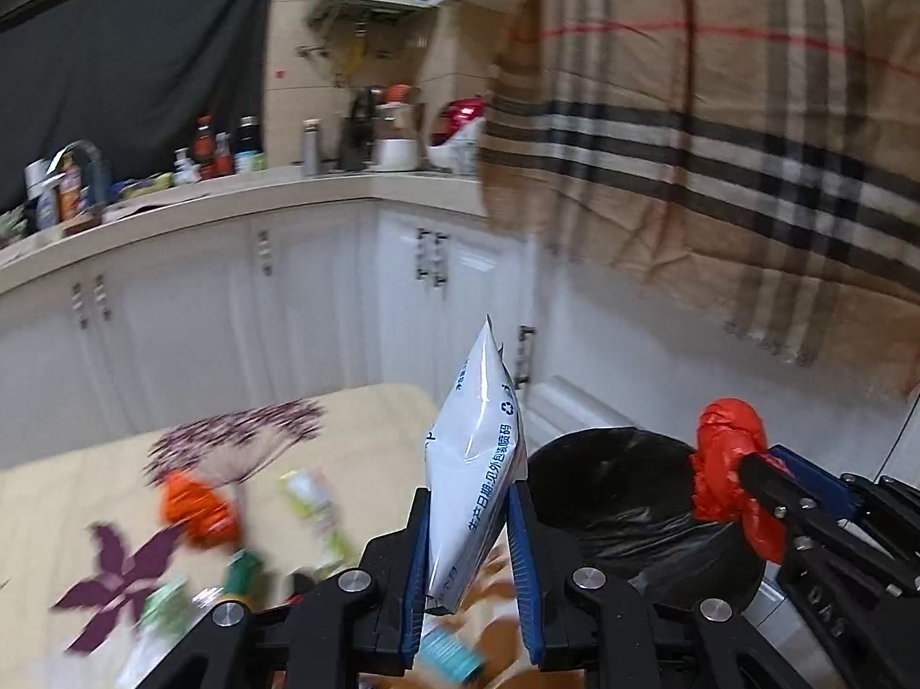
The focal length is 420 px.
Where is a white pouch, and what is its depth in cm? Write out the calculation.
Pixel: (473, 442)
Edge pixels: (426, 466), (525, 465)
Span in pixels = √((525 - 426)² + (466 - 465)²) = 99 px
True span ≈ 2.8 cm
Distance from the camera = focal length · true span / span in pixels = 420 · 2.8 / 99 = 11.9 cm
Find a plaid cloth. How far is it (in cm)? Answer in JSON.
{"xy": [743, 124], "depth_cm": 26.1}
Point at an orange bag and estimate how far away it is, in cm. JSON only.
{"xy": [211, 518], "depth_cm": 21.4}
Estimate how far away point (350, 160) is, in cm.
120.4
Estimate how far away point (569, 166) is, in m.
0.451
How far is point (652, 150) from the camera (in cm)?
35.0
